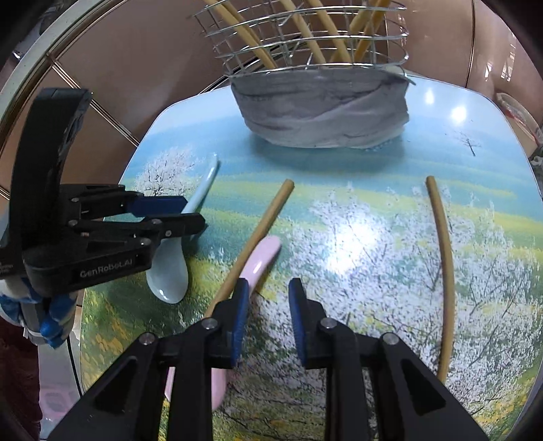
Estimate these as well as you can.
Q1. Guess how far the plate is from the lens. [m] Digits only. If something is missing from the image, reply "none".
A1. none

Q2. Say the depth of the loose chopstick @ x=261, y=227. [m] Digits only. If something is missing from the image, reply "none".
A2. 0.156

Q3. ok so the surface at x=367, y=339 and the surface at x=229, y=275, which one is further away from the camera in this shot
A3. surface at x=229, y=275

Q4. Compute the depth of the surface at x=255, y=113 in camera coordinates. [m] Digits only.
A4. 0.143

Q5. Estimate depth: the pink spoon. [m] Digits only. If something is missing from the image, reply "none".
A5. 0.144

